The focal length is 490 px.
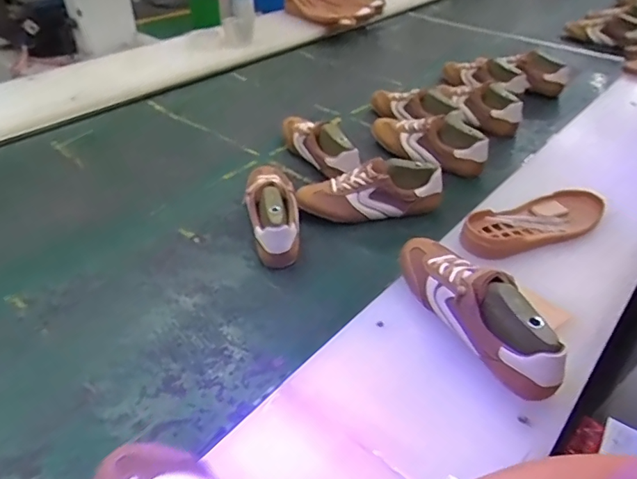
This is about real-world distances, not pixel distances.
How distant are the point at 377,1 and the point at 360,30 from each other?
0.386 feet

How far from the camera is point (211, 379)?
588mm

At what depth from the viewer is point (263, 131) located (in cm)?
145.4

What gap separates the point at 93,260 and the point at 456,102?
0.92 meters

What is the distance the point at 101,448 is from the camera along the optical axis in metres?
0.52

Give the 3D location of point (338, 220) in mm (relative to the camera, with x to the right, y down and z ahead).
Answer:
(35, -34, 864)

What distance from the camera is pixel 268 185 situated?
787 mm

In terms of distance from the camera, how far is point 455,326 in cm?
56.8

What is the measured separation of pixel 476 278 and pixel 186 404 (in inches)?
14.08

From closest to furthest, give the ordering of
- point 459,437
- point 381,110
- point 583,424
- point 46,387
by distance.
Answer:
point 459,437 → point 46,387 → point 583,424 → point 381,110

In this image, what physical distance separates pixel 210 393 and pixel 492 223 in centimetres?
46.8

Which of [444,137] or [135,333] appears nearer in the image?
[135,333]

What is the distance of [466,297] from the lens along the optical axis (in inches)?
21.08

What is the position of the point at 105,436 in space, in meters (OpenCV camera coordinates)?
(-0.230, 0.212, 0.528)

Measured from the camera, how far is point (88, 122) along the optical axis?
3.936 ft

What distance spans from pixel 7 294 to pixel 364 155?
71.7 cm

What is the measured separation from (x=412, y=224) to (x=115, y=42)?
3.558 feet

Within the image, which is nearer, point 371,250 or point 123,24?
point 371,250

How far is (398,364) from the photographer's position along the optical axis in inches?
21.63

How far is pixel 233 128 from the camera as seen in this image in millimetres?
1442

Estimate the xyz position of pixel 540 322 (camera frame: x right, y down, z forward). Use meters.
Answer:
(0.221, 0.083, 0.488)

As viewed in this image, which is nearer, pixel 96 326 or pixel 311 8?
pixel 96 326

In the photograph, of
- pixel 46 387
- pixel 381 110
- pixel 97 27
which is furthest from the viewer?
pixel 97 27
